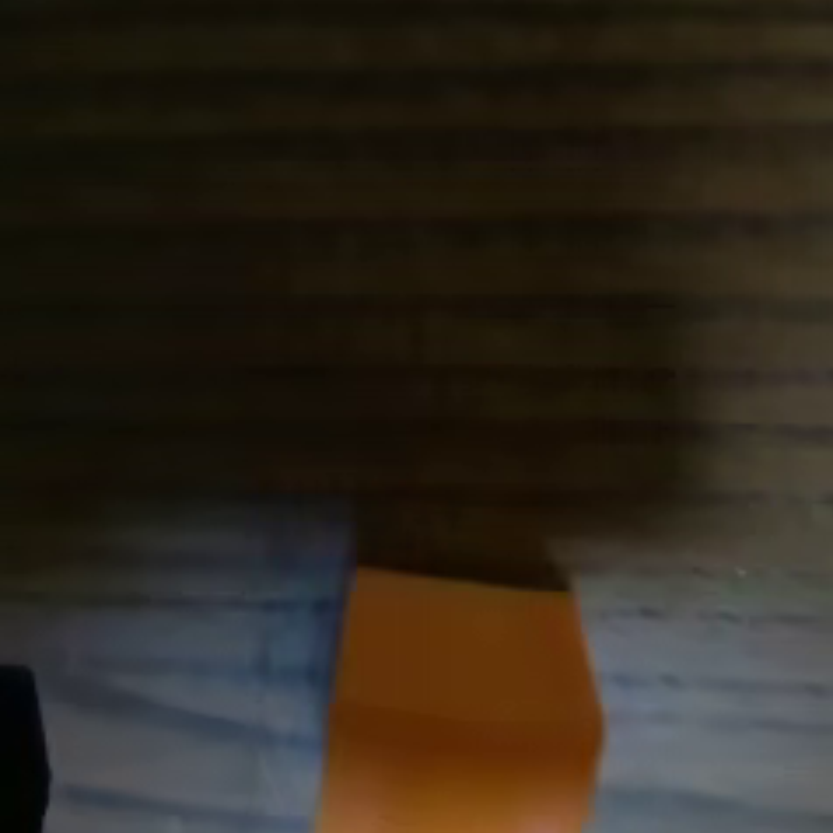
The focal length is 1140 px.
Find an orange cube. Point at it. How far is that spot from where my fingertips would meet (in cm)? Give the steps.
Where the fingertips would meet: at (446, 748), depth ≈ 9.6 cm
Orange cube: at (460, 761), depth ≈ 10.4 cm
Forward = object depth - fingertip depth = 10.4 - 9.6 = 0.8 cm
Right of the fingertips ≈ 0.1 cm
Down from the fingertips ≈ 0.4 cm
Total distance = √(forward² + right² + down²) = √(0.8² + 0.1² + 0.4²) = 0.9 cm
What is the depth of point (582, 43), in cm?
11.4
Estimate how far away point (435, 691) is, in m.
0.107
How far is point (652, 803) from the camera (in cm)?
13.8
